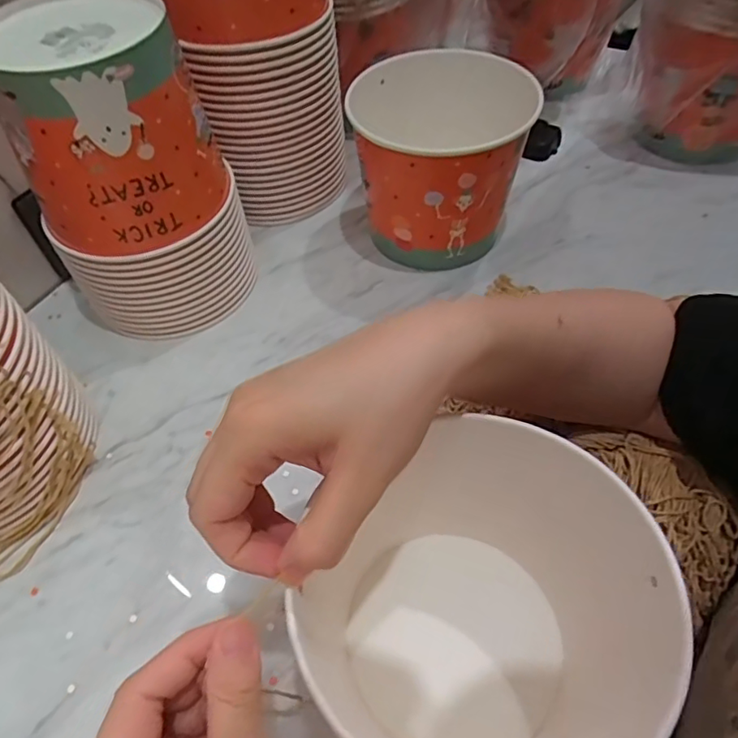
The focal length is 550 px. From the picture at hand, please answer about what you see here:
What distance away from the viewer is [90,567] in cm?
37.5

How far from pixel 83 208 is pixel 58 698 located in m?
0.330

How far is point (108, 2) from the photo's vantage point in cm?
40.0

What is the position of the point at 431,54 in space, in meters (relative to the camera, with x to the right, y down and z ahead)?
(0.057, -0.286, 0.520)

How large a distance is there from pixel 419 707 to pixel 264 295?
37.2cm

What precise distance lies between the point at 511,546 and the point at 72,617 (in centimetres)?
29.7

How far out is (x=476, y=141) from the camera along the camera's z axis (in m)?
0.585

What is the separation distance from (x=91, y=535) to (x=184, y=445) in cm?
9.3

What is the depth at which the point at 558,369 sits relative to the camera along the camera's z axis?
303mm

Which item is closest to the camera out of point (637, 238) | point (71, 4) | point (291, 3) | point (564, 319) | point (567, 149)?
point (564, 319)

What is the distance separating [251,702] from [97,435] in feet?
1.009

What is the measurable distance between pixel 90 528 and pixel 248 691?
0.825ft

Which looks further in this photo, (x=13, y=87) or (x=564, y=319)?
(x=13, y=87)

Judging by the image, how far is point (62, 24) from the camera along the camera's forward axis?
0.397 meters

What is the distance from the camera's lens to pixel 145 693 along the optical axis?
19.5cm

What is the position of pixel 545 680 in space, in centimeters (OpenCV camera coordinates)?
(10.3, 18.2, 31.5)

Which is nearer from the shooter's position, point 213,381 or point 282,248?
point 213,381

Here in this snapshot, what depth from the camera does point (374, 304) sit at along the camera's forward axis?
0.521 meters

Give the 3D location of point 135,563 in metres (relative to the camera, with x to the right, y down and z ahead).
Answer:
(-0.164, 0.138, 0.375)

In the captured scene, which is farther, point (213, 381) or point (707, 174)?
point (707, 174)

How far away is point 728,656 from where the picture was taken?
0.918ft

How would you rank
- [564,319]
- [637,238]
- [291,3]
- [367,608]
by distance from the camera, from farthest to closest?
[637,238] → [291,3] → [367,608] → [564,319]

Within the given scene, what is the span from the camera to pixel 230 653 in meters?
0.204
